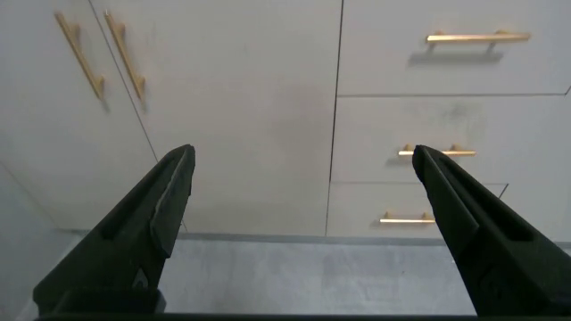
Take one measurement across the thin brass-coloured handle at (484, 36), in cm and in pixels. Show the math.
Real size ≈ 13.8 cm
Opposite edges: (425, 38), (530, 35)
Size in pixels = √((530 − 425)² + (38 − 35)²) = 105 px
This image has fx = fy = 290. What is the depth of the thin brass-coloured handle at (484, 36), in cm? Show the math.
Depth = focal length × real size ÷ size in pixels = 290 × 13.8 ÷ 105 = 38.1 cm
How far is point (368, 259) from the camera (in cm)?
76.8
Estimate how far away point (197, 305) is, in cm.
73.7
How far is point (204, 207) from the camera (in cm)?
69.4
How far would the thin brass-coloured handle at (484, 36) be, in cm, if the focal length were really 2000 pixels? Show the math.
Depth = focal length × real size ÷ size in pixels = 2000 × 13.8 ÷ 105 = 262.9 cm
